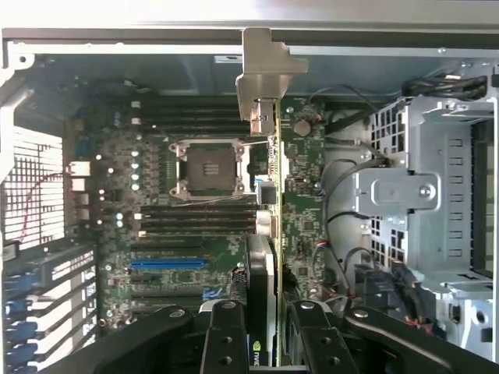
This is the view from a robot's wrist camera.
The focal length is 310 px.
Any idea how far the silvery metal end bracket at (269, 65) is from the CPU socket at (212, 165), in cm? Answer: approx. 26.4 cm
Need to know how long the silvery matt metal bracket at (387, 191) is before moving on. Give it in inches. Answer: approx. 3.4 in
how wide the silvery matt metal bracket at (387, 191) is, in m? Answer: approx. 0.047 m
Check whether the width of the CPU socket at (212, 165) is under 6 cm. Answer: no
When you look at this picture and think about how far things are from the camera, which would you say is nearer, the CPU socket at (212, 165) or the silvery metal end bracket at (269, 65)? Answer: the silvery metal end bracket
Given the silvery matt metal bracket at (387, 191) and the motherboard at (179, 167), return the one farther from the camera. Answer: the motherboard
